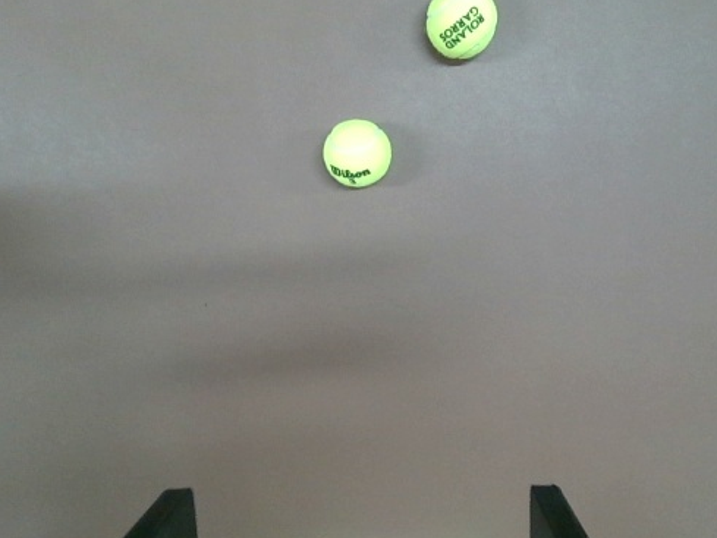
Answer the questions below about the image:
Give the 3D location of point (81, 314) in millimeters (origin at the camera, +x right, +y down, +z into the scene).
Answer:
(-320, 53, 678)

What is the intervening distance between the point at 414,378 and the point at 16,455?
1.651 feet

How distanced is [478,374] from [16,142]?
0.571 m

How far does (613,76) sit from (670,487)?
48.7cm

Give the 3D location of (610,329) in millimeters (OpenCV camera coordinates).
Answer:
(287, 68, 623)

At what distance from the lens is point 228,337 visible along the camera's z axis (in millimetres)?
667

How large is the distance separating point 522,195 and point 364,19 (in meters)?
0.245

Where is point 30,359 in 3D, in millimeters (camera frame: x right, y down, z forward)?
(-388, 109, 695)

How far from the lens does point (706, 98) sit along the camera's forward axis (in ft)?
1.858

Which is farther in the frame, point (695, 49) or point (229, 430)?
point (229, 430)

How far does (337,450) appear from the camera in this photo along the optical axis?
2.240 feet

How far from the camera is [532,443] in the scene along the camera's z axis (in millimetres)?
658

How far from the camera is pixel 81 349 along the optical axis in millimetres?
687

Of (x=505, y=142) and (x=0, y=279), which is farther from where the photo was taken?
(x=0, y=279)

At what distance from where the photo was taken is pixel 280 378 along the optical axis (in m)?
0.671

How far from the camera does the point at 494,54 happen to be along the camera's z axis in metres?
0.580

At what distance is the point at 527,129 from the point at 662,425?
0.382 metres

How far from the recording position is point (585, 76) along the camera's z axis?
575mm

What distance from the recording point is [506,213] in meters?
0.610

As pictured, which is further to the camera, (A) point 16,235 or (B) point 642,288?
(A) point 16,235

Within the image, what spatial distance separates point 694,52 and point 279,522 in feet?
2.347
